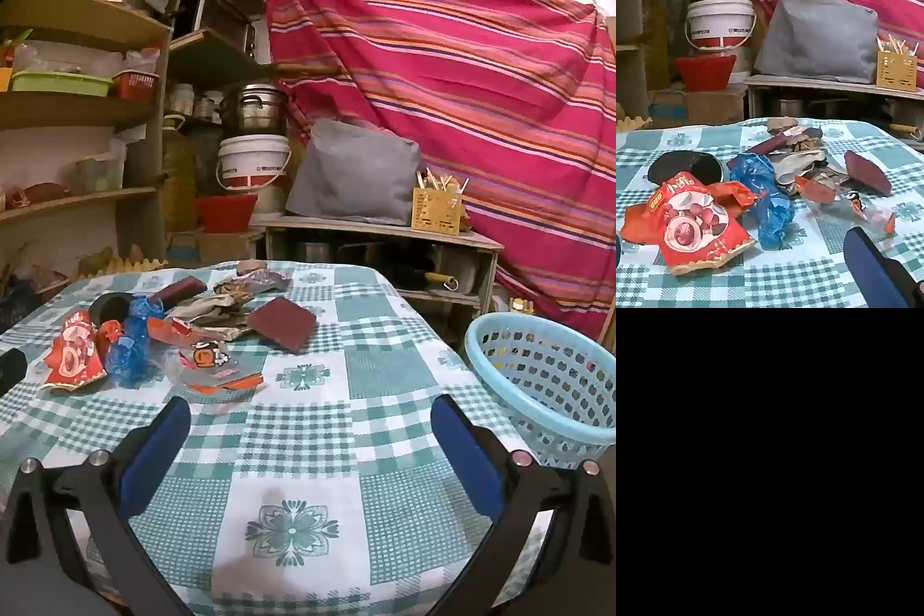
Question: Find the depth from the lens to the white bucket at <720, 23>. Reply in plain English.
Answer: The camera is 39.9 inches from the white bucket at <720, 23>.

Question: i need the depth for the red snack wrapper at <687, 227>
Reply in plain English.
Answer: Roughly 9.1 inches.

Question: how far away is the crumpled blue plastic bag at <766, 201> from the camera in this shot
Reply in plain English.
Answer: That's 9.7 inches.

